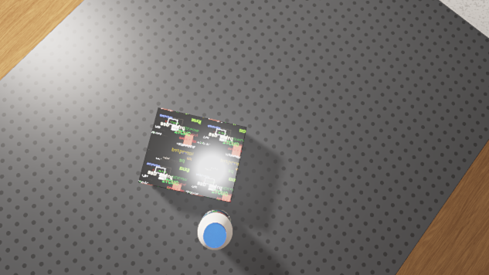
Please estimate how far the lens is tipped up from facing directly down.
About 7 deg.
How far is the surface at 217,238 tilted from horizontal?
About 0 deg.
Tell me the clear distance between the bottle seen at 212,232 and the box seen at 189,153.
About 2 cm.
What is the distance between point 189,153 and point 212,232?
About 12 cm.
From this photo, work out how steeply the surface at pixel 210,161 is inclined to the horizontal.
About 0 deg.
